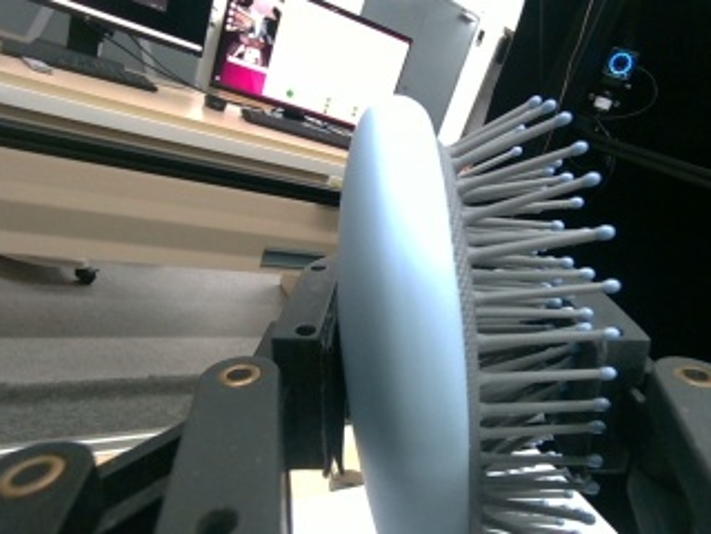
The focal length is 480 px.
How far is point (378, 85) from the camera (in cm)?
171.0
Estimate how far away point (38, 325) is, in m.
1.419
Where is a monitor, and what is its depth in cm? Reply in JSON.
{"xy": [307, 58], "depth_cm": 157.3}
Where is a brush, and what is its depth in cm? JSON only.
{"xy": [465, 328], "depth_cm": 7.1}
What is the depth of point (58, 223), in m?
1.174
